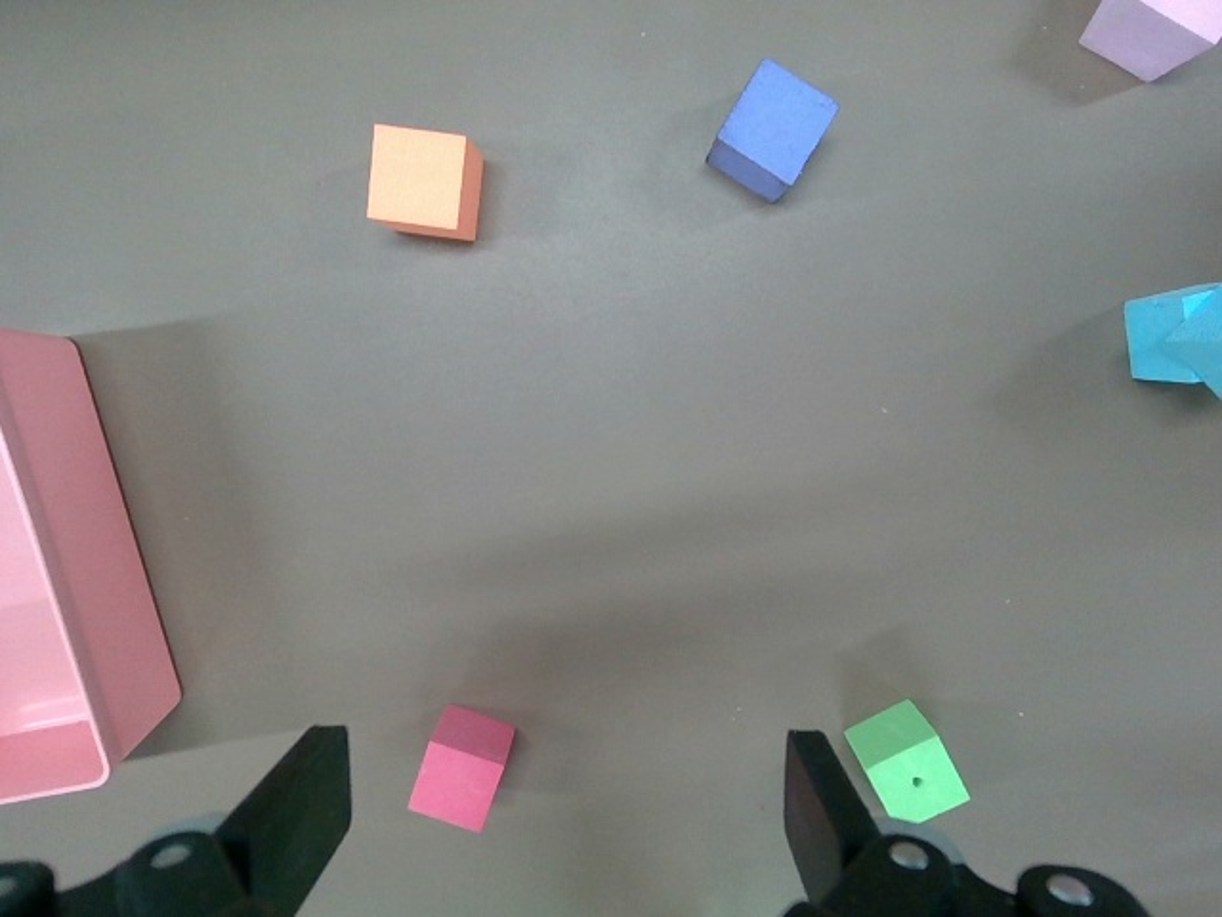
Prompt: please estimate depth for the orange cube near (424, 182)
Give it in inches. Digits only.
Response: 18.8

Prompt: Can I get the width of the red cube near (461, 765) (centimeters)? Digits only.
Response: 5.9

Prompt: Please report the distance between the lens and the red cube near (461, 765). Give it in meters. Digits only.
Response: 0.546

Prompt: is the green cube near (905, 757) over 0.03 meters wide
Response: yes

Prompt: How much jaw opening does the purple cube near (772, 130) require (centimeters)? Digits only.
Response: 5.8

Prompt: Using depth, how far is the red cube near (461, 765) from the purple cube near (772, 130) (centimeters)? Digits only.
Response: 49.2

